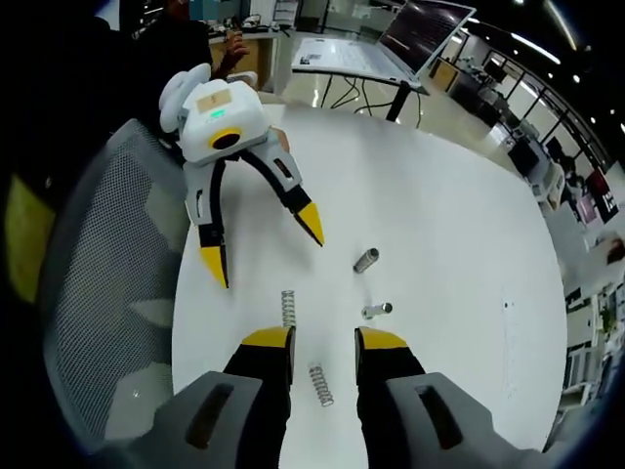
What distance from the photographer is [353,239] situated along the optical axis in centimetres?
29.4

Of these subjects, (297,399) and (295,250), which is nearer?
(297,399)

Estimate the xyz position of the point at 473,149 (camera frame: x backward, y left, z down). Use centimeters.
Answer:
(-209.1, -211.8, -125.1)

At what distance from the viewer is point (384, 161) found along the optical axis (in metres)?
0.382

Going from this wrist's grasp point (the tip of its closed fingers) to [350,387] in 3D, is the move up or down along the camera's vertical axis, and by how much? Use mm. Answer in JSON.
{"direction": "down", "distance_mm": 119}

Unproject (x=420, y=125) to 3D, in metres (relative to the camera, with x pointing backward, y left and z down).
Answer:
(-1.968, -1.178, -1.338)

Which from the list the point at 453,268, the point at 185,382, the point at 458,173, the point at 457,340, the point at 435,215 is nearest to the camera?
the point at 185,382

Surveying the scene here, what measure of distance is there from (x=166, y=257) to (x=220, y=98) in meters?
0.237

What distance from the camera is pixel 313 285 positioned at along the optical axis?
25.6 cm

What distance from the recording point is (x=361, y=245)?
11.47 inches

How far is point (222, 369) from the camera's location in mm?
191

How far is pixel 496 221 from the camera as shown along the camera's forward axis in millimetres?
383

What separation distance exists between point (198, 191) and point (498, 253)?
1.808ft

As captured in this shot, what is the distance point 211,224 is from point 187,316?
0.133 meters

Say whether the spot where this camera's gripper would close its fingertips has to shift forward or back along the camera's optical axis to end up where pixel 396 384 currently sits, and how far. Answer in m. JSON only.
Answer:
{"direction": "back", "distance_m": 0.073}

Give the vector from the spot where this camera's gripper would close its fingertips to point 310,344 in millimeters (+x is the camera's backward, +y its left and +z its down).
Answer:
(-98, 16, 63)

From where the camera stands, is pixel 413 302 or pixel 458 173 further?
pixel 458 173

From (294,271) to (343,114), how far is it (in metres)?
0.399

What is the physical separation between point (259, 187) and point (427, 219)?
0.292 meters

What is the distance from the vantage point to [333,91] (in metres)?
1.947

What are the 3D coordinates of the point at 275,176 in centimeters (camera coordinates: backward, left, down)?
(-19.2, 4.3, -6.1)

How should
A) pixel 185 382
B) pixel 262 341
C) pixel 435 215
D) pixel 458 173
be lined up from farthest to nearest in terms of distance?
1. pixel 458 173
2. pixel 435 215
3. pixel 185 382
4. pixel 262 341

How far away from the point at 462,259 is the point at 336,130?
36.4 centimetres

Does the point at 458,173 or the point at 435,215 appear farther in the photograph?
the point at 458,173

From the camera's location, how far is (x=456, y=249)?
319 millimetres

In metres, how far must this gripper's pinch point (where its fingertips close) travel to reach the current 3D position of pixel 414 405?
0.089

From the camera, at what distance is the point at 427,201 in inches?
13.98
